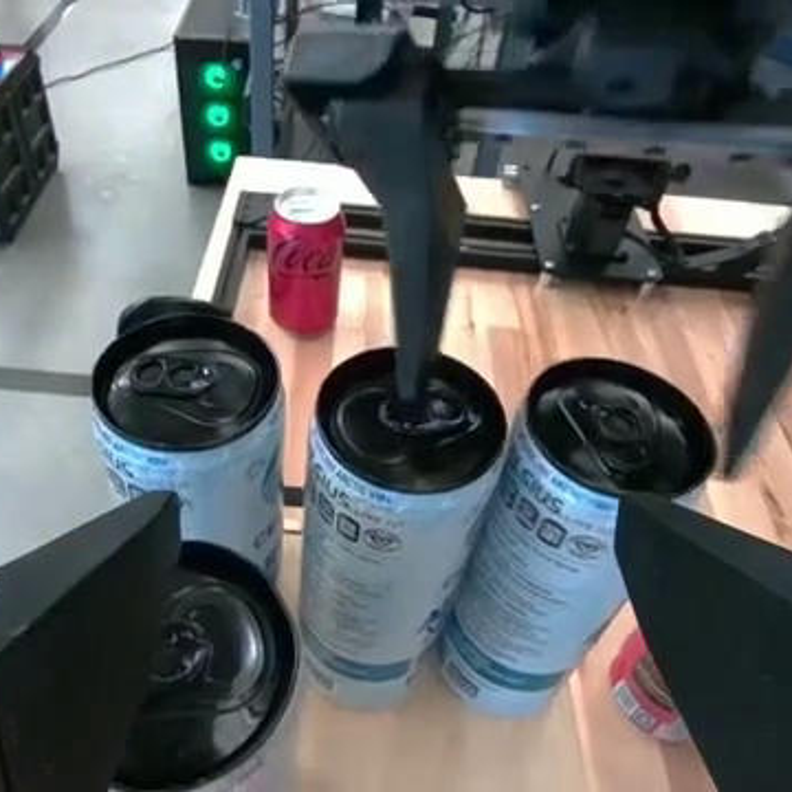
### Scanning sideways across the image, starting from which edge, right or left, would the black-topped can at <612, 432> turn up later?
left

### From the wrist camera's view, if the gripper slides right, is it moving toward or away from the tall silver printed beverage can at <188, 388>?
away from

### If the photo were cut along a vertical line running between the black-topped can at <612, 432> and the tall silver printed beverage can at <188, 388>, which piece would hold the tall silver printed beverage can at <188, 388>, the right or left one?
left

